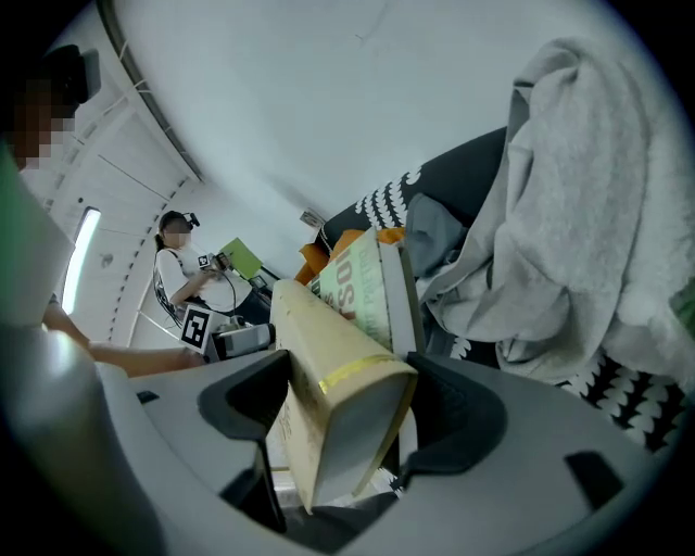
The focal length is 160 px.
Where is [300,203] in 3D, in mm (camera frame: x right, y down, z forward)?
(-297, -433, 944)

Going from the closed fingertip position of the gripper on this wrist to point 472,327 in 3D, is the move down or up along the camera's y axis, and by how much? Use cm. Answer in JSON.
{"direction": "down", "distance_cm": 3.8}

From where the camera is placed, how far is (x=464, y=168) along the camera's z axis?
245mm

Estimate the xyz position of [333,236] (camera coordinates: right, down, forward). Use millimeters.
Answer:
(-83, -215, 919)

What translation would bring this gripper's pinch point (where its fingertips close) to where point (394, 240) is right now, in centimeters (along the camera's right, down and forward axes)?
(13.4, -14.4, 32.9)

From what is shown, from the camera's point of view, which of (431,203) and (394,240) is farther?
(394,240)

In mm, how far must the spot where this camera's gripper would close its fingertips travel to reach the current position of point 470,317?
255

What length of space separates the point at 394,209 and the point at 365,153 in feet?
0.639

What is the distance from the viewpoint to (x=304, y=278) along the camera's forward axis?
1.062 metres

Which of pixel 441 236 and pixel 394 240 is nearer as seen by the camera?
pixel 441 236

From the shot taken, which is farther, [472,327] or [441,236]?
[441,236]

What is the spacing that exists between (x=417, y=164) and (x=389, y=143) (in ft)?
0.301

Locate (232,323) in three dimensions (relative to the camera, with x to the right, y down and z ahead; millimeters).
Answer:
(-185, 79, 225)

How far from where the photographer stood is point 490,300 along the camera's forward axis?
202 millimetres

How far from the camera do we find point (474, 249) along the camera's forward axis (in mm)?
219

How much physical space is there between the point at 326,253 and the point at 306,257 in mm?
145

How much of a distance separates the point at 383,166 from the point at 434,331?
1.525 feet

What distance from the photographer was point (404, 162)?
0.377 metres

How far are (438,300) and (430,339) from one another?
0.091 m

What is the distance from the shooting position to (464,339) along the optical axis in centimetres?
27.8

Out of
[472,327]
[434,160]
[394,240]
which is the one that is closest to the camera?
[472,327]

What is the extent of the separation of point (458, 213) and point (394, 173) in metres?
0.235

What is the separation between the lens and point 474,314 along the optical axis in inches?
9.17

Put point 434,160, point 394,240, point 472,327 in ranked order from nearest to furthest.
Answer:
point 472,327 → point 434,160 → point 394,240

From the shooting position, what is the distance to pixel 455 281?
0.276 metres

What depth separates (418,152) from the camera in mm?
328
